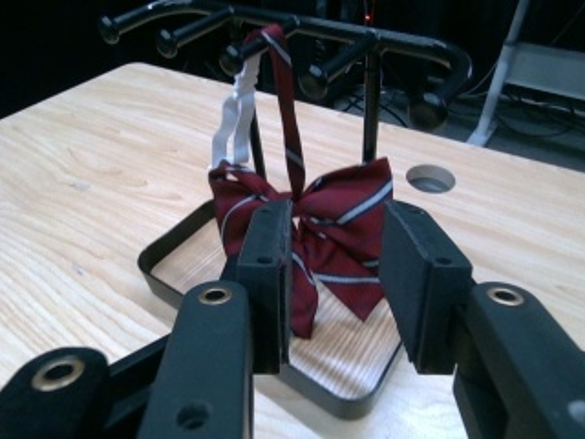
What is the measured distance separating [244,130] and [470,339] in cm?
18.8

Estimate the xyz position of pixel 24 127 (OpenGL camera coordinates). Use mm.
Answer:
(-352, 122, -531)

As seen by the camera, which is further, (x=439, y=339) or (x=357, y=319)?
(x=357, y=319)

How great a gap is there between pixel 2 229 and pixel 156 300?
0.630ft

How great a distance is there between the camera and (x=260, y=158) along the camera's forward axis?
29.1cm

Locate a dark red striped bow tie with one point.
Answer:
(333, 227)

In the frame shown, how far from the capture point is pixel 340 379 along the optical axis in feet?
0.807

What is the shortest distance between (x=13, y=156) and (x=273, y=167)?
31.4cm

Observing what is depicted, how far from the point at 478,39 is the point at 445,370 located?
192.1cm

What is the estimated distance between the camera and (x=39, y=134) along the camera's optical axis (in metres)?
0.515

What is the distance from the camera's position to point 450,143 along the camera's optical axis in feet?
1.481

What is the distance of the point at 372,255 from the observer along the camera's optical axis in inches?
8.96

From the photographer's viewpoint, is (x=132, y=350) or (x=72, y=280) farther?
(x=72, y=280)

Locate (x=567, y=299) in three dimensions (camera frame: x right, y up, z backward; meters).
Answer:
(0.206, -0.060, -0.289)

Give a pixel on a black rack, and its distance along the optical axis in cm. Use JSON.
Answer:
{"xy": [342, 64], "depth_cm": 16.0}

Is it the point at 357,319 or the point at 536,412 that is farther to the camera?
the point at 357,319

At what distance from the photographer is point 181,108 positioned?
0.547m

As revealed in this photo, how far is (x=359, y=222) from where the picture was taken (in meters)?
0.223

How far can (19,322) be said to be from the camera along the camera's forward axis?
0.302 metres
